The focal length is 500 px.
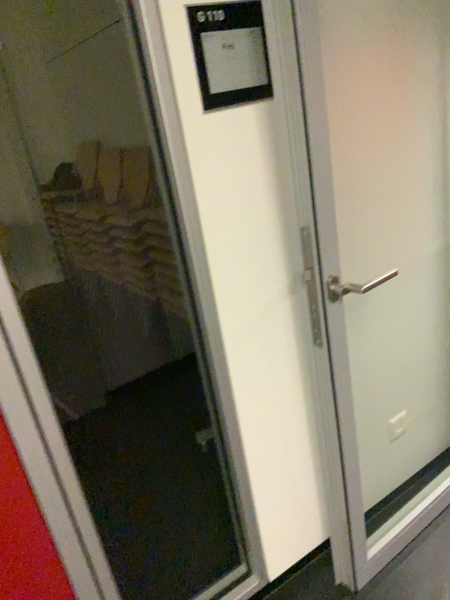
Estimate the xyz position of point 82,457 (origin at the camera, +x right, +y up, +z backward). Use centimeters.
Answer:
(-70, -80, -245)

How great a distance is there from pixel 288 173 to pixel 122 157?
1711 mm

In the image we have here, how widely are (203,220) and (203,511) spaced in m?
1.35

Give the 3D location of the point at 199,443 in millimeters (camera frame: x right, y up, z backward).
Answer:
(-120, -728, -2436)

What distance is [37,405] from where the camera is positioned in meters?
1.06

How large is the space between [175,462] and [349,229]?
1428 mm

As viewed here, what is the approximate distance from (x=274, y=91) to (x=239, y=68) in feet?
0.33

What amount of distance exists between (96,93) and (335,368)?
1.97 metres

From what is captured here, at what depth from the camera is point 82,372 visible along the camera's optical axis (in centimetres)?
314

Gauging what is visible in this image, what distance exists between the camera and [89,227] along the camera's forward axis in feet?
8.79

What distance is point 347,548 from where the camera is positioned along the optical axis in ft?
5.26

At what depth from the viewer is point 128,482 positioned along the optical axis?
224 centimetres

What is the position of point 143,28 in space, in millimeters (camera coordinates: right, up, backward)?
(-165, 542, -1022)

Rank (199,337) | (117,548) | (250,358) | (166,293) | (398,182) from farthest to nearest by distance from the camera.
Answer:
(166,293) → (117,548) → (398,182) → (250,358) → (199,337)

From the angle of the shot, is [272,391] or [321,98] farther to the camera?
[272,391]

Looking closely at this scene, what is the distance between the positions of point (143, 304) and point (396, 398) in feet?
5.57

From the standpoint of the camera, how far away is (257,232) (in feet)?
4.25

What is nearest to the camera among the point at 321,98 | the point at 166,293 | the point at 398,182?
the point at 321,98

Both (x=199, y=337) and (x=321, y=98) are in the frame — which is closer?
(x=321, y=98)

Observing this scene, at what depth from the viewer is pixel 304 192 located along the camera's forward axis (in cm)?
114

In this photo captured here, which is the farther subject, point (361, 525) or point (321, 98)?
point (361, 525)

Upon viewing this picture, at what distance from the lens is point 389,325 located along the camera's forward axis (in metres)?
1.68

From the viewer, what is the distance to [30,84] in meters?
2.34
